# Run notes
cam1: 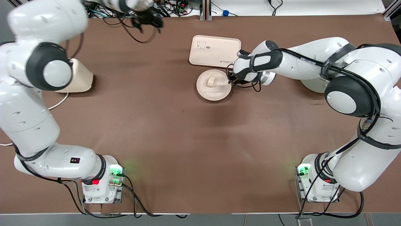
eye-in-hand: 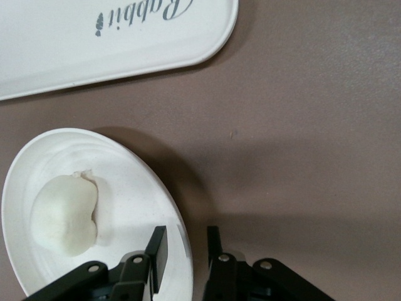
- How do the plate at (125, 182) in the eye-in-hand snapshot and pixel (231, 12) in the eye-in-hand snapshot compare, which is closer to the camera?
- pixel (231, 12) in the eye-in-hand snapshot
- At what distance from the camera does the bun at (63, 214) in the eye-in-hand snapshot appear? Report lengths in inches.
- 7.2 inches
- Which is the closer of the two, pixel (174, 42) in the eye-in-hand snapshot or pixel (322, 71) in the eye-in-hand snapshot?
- pixel (322, 71) in the eye-in-hand snapshot
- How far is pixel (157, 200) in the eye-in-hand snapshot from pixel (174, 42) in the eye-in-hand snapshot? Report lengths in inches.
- 4.5 inches
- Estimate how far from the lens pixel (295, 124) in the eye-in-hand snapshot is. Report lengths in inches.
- 5.9 inches
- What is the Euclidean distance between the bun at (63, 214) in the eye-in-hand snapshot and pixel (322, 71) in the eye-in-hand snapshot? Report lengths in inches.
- 8.0 inches
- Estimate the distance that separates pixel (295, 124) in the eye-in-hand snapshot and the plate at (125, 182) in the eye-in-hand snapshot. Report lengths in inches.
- 5.2 inches
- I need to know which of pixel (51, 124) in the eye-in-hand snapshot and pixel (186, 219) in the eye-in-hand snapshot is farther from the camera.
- pixel (51, 124) in the eye-in-hand snapshot
